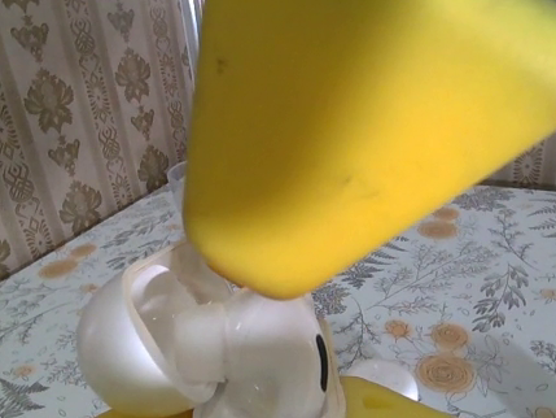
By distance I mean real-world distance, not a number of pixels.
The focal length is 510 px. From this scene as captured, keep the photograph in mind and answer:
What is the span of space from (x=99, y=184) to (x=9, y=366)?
30.3 cm

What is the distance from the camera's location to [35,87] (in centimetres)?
56.1

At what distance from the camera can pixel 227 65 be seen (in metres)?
0.041

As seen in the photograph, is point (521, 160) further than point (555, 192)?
Yes

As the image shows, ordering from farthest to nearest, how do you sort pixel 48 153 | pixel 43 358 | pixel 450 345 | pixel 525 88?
pixel 48 153 → pixel 43 358 → pixel 450 345 → pixel 525 88

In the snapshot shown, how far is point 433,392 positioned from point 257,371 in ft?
1.005

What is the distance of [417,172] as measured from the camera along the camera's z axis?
41 mm

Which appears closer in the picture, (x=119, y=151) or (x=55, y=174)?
(x=55, y=174)

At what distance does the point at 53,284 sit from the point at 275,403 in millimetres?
505

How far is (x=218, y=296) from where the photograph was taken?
0.248ft

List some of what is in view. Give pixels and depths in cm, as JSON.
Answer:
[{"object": "lid", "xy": [128, 352], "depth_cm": 6.0}]

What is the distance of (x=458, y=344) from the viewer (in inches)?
14.78

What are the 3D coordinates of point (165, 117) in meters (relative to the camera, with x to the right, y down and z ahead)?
(-0.169, -0.137, 0.758)

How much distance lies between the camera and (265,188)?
4.6 cm

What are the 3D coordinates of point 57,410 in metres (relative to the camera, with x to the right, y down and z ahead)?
(-0.157, 0.143, 0.351)

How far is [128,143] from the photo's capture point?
697mm

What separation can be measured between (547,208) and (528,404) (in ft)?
1.000

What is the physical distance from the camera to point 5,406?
35.8cm
